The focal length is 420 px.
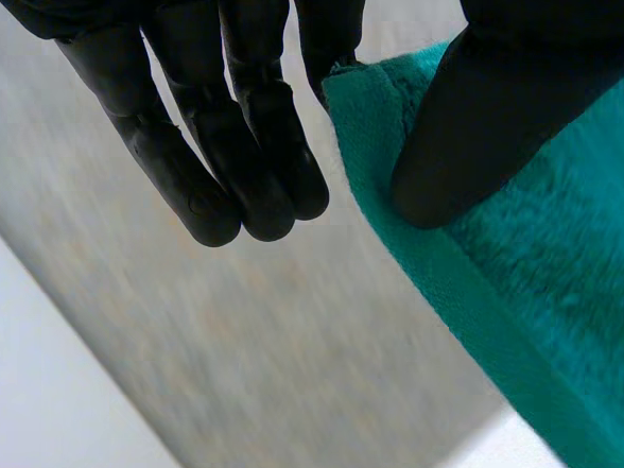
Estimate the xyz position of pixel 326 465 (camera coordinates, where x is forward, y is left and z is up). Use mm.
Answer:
(643, -23, -365)

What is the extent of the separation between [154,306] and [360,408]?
14.23 inches

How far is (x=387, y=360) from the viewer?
667 millimetres

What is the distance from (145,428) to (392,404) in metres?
0.38

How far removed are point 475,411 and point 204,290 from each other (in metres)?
0.48

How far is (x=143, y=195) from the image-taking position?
648 millimetres

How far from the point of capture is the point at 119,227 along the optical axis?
64.3 centimetres

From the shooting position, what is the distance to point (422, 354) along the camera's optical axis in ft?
2.21

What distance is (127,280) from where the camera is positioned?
0.64 metres

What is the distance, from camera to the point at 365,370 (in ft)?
2.17

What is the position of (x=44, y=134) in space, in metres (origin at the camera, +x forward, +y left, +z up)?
(0.643, 0.413, 0.154)

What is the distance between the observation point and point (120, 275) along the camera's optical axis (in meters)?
0.64

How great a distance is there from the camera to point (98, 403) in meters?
0.61

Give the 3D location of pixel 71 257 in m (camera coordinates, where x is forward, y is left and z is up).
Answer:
(0.635, 0.368, -0.036)

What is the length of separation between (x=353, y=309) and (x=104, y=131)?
481mm

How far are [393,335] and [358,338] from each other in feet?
0.19

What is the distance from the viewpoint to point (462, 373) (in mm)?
678

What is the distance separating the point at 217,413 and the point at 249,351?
0.11 meters
